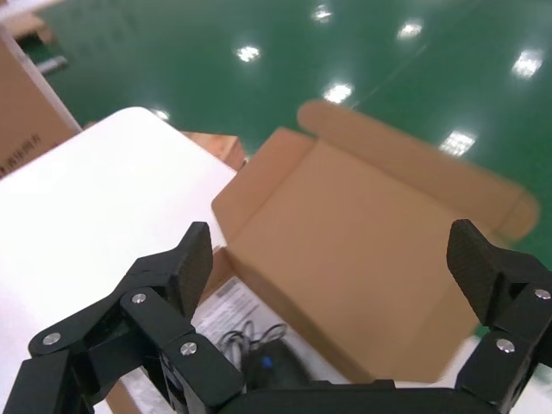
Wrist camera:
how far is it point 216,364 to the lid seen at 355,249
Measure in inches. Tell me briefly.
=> As the crow flies, point 216,364 to the lid seen at 355,249 is 13.0 in.
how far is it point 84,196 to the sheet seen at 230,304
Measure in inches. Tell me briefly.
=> As the crow flies, point 84,196 to the sheet seen at 230,304 is 13.1 in.
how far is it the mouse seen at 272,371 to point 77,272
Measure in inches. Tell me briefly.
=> As the crow flies, the mouse seen at 272,371 to point 77,272 is 12.5 in.
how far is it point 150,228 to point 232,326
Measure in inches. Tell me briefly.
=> As the crow flies, point 150,228 to point 232,326 is 8.2 in.
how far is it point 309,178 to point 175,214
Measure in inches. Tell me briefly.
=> As the crow flies, point 309,178 to point 175,214 is 8.6 in.
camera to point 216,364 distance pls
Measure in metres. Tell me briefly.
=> Relative to the camera, point 216,364 sits at a depth of 0.078 m.
